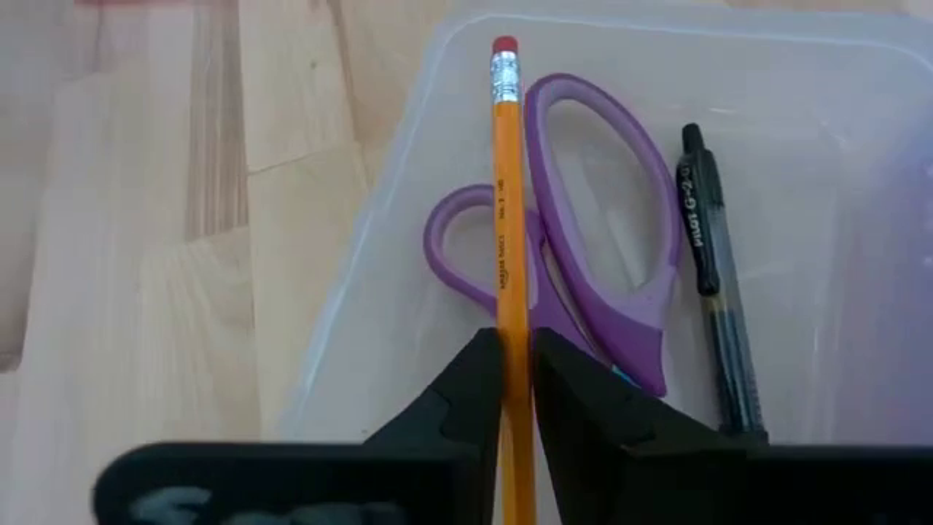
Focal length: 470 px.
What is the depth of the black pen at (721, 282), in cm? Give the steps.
Real span ≈ 1.1 cm
Edge pixels: (697, 287), (736, 280)
Apparent span = √((736 - 697)² + (287 - 280)²) = 40 px
Depth = focal length × real span / apparent span = 470 × 1.1 / 40 = 12.9 cm
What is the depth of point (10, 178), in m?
0.21
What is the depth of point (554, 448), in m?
0.09
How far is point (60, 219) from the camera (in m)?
0.19
